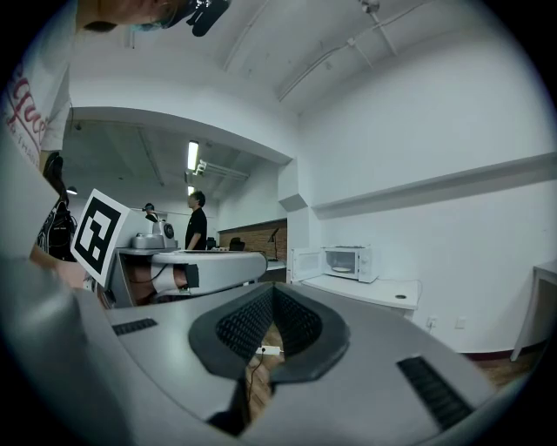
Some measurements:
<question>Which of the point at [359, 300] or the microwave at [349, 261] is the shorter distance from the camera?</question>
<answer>The point at [359, 300]</answer>
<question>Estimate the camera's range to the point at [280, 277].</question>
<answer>2.05 meters</answer>
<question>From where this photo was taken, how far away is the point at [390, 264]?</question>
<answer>0.94 meters</answer>
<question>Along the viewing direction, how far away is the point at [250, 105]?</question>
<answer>1.35 meters</answer>
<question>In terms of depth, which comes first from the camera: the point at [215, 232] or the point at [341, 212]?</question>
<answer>The point at [341, 212]</answer>
